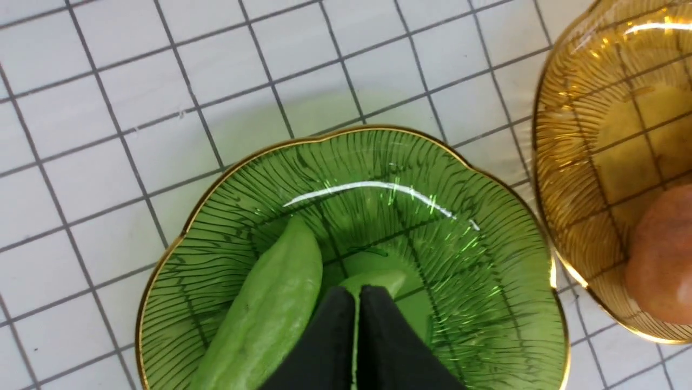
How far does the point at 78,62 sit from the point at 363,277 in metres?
0.204

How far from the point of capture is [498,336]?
32.2cm

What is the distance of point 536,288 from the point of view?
305 millimetres

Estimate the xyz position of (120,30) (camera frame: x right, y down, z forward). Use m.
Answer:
(-0.132, -0.099, 0.285)

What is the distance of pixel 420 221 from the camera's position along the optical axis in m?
0.317

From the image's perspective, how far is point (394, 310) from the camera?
0.329 ft

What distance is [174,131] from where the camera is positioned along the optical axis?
0.291m

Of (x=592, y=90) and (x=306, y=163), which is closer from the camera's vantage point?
(x=306, y=163)

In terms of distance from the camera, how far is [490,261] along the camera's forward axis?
31.7cm

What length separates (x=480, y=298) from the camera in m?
0.323

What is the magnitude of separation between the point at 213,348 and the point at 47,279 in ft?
0.349

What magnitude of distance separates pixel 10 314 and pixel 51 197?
70mm

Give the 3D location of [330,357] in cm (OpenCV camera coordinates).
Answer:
(-0.3, 2.6, 8.2)

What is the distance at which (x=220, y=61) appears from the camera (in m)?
0.296

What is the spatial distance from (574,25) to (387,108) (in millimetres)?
132

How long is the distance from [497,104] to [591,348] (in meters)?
0.184

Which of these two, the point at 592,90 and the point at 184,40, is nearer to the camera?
the point at 184,40

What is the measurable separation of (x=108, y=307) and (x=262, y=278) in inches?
3.84

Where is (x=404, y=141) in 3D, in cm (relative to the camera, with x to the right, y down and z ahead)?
(3.4, -3.5, 28.8)

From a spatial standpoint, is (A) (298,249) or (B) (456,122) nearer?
(A) (298,249)

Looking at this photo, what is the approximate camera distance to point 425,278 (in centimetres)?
32.0
